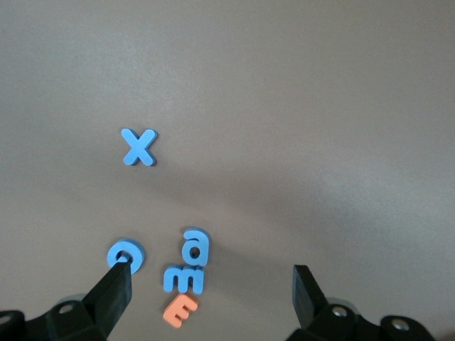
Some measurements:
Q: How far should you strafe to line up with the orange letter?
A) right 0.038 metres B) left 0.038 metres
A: B
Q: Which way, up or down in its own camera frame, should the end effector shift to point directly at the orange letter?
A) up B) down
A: B
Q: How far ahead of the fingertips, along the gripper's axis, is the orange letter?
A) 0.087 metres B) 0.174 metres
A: A
